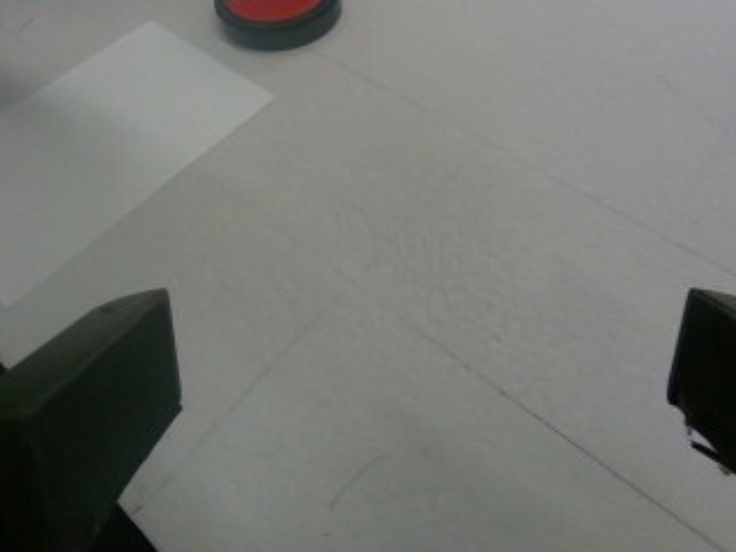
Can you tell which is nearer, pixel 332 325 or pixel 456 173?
pixel 332 325

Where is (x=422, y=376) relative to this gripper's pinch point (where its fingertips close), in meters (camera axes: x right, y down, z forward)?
(0.008, 0.029, 0.063)

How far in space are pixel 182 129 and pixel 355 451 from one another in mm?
172

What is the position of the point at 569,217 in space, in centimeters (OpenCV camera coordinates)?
(8.2, -2.4, 20.2)

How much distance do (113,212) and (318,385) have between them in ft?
0.403

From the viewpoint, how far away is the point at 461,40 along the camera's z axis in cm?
25.9

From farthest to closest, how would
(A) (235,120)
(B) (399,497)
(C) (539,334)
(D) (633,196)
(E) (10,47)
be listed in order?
(E) (10,47)
(A) (235,120)
(D) (633,196)
(C) (539,334)
(B) (399,497)

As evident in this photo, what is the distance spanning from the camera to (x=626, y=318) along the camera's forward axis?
180 mm

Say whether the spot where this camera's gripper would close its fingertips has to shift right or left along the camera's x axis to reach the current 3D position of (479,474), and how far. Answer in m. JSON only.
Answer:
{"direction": "right", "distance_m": 0.025}

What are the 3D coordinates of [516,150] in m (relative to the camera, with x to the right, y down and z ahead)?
(0.066, -0.056, 0.221)

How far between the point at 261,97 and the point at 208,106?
0.087ft

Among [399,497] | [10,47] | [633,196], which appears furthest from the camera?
[10,47]

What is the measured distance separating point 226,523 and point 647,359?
0.494ft

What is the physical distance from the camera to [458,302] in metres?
0.188

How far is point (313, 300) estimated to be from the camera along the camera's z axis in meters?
0.192

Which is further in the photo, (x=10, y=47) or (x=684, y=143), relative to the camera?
(x=10, y=47)

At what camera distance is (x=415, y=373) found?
0.175 meters

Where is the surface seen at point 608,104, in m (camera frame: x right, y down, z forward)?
(0.112, -0.080, 0.230)

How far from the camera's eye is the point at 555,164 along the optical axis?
0.216 meters

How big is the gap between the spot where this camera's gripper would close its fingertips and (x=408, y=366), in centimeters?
7.0

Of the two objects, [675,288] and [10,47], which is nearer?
[675,288]

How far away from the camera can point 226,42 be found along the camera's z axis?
10.67 inches

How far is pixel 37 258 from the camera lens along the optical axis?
0.211 m

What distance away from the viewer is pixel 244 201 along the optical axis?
0.715 ft

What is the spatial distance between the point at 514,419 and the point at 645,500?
0.146ft

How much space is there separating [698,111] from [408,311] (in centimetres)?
16.7

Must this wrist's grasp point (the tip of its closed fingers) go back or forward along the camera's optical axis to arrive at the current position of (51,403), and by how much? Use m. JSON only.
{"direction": "back", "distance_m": 0.059}
